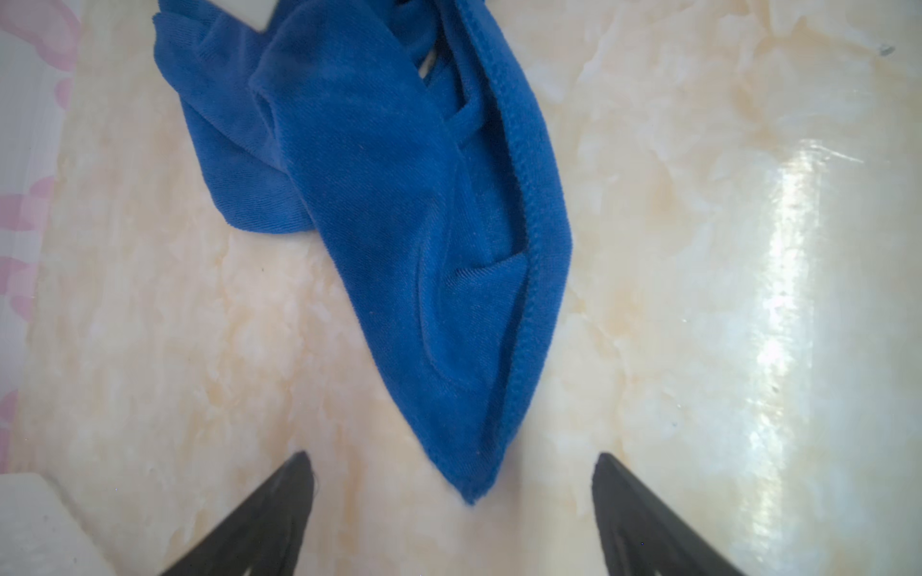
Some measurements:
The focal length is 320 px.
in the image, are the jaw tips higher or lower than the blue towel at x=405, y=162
In the image, the jaw tips appear lower than the blue towel at x=405, y=162.
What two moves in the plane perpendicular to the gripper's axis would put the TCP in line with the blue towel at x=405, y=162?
It's 1.7 centimeters left and 7.1 centimeters up in the gripper's frame.
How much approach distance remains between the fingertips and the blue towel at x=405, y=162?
8.2 centimeters along the approach axis.
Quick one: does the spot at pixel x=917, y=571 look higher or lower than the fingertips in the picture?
The spot at pixel x=917, y=571 is lower in the picture.
